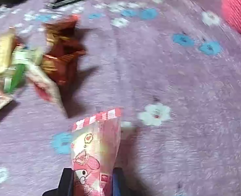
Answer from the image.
[INFO] depth excess of point 146,63 over the purple floral tablecloth at 209,99: 4.0 cm
[INFO] sensor-to-pink cartoon snack packet at 94,178 distance: 10.4 cm
[INFO] viewer distance to point 52,50: 21.5 cm
